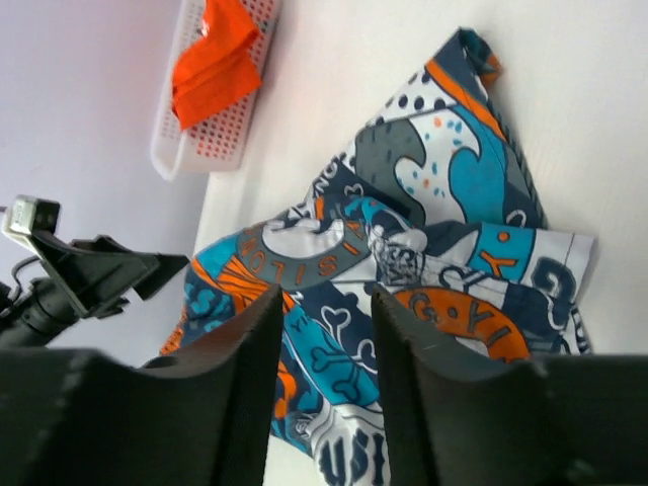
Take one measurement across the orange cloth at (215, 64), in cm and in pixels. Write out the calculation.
Actual size ≈ 10.3 cm
Edges: (176, 64), (253, 64)
Size in pixels = 253 - 176 = 77 px
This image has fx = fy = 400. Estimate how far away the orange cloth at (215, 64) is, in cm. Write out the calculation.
Depth = focal length * actual size / size in pixels = 400 * 10.3 / 77 = 53.5 cm
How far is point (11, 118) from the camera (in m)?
0.63
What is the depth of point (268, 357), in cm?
10.5
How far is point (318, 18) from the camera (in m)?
0.50
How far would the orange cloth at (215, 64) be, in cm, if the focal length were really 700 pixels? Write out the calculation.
Depth = focal length * actual size / size in pixels = 700 * 10.3 / 77 = 93.6 cm
